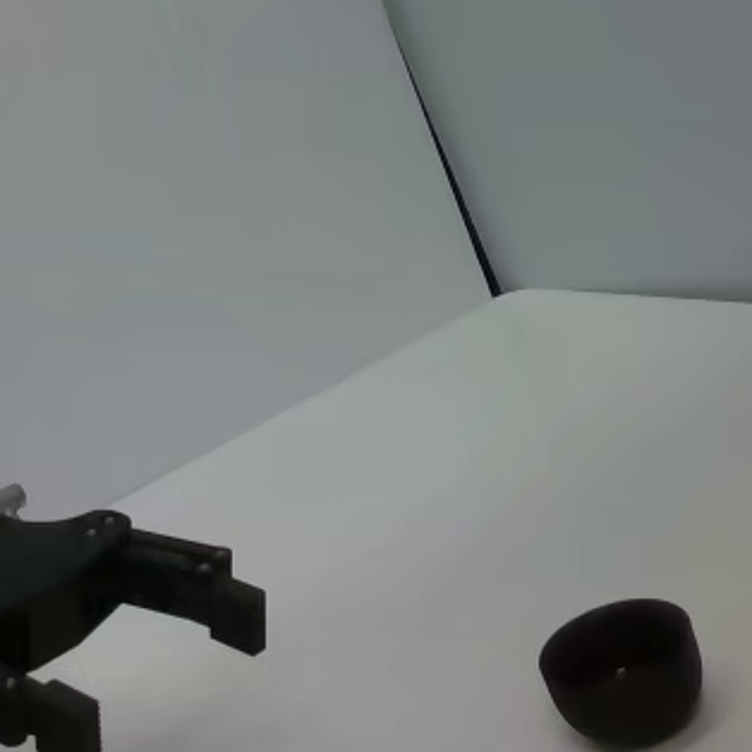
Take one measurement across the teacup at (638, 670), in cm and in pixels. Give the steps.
True size ≈ 4.9 cm
Endpoints: (558, 710), (695, 642)
Size in pixels = √((695 - 558)² + (710 - 642)²) = 153 px
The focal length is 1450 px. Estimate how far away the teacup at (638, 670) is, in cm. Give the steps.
Depth = focal length × true size / size in pixels = 1450 × 4.9 / 153 = 46.4 cm
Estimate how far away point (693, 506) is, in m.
0.609
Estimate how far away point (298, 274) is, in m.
0.991
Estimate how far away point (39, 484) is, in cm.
91.4
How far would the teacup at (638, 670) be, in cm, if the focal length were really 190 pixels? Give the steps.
Depth = focal length × true size / size in pixels = 190 × 4.9 / 153 = 6.1 cm
